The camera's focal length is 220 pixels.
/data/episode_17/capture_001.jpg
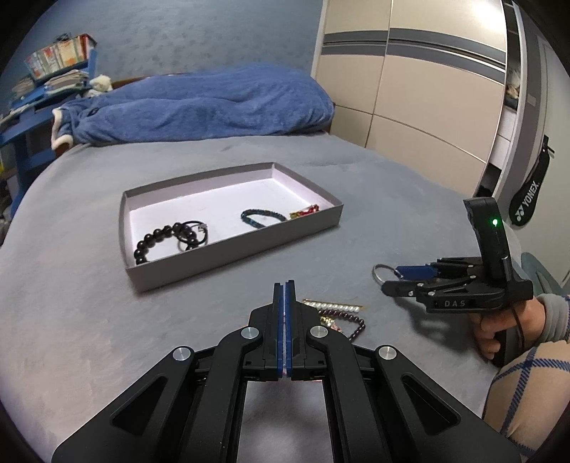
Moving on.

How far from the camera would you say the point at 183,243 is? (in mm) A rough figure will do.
approx. 248 millimeters
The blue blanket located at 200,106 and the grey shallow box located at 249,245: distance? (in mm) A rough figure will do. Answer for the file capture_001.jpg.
approx. 855 millimeters
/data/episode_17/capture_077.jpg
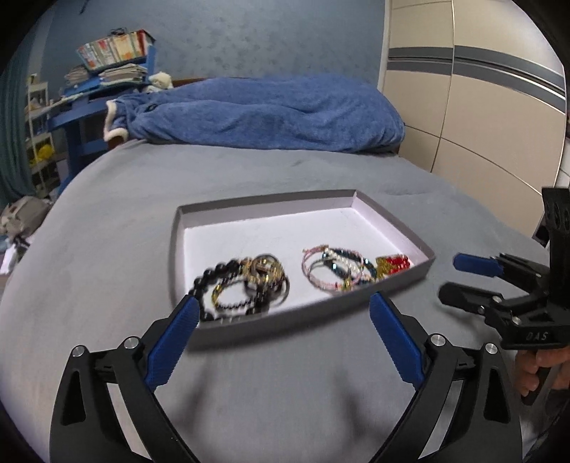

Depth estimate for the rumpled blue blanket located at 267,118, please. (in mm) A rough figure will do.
approx. 814 millimeters
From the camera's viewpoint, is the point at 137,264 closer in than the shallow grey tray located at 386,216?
yep
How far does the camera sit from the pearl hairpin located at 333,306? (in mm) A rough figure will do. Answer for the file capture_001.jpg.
approx. 203 millimeters
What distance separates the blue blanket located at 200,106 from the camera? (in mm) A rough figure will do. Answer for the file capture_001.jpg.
approx. 782 millimeters
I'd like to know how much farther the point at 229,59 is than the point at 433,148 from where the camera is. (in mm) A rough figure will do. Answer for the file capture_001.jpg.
approx. 259 millimeters
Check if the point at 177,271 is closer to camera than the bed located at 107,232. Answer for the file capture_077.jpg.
yep
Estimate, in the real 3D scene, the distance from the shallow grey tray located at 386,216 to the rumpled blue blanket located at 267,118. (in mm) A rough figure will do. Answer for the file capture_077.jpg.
approx. 714 millimeters
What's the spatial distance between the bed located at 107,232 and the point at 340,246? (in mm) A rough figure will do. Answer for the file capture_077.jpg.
approx. 348 millimeters
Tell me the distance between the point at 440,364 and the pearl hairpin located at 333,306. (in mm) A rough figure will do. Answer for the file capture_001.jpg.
approx. 133 millimeters
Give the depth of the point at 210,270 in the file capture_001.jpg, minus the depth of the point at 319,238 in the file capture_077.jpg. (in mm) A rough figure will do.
-75 millimeters
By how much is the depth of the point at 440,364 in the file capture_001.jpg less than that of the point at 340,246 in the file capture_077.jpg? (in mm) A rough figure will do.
141 millimeters
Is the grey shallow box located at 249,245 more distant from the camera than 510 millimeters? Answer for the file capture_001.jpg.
nope
